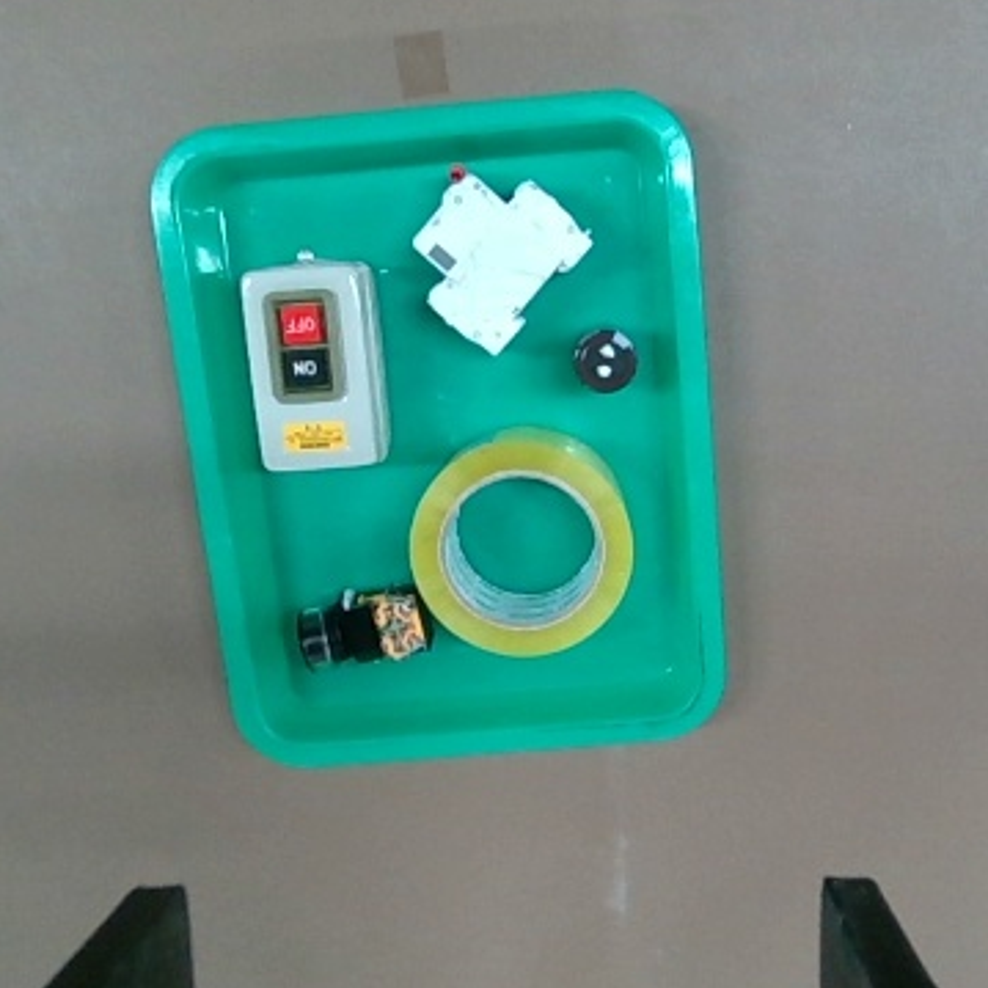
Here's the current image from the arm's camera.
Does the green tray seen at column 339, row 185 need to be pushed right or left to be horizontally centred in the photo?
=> right
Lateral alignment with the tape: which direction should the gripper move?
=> left
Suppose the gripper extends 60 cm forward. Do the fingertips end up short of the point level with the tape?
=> nope
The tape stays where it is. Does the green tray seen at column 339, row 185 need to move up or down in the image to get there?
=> down
